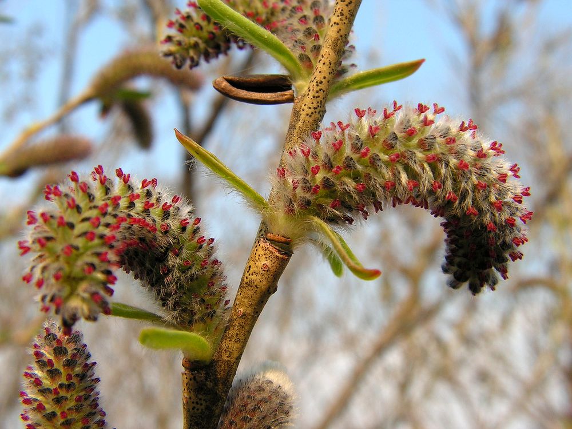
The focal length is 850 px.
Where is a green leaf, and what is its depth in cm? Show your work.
Location: (374, 78)
Endpoints: (329, 90), (424, 60)
Size in pixels = sqrt((424 - 329)^2 + (90 - 60)^2) = 100 px
Physical size ≈ 1.2 cm
Depth = focal length * physical size / size in pixels = 850 * 1.2 / 100 = 10.2 cm
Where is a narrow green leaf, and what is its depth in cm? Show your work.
Location: (222, 171)
Endpoints: (175, 132), (267, 207)
Size in pixels = sqrt((267 - 175)^2 + (207 - 132)^2) = 119 px
Physical size ≈ 1.3 cm
Depth = focal length * physical size / size in pixels = 850 * 1.3 / 119 = 9.3 cm
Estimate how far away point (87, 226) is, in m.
0.086
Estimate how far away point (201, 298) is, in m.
0.096
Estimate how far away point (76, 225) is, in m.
0.086
